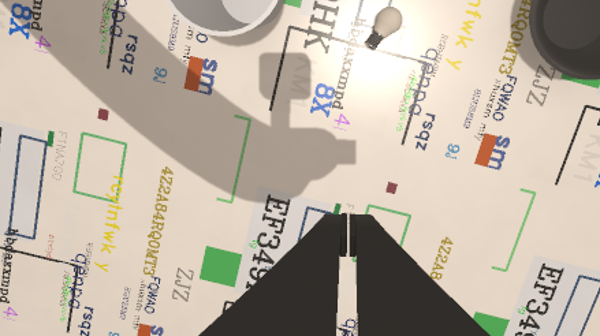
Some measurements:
Could you estimate how far the bulb at pixel (x=384, y=26) is from the camera? Don't use digits.
fourteen inches
Say whether the arm needs to shift left or right to align with the bowl at pixel (x=597, y=10).
right
The bulb at pixel (x=384, y=26): left or right of the hand?
right
fingers -> point (x=435, y=235): lateral, vertical, depth? Don't use digits.
three inches right, four inches down, nine inches forward
Should the hand be moved left or right to match up with point (x=129, y=4)?
left
What's the sideways correction so the jaws line up with point (x=135, y=18)? Don't use digits.
seven inches left
In the end effector frame, what up/down move lines me up with the bulb at pixel (x=384, y=26)? Don't use digits.
three inches up
How far off is the bowl at pixel (x=597, y=10) from whoever took this picture? Don't use digits.
fourteen inches
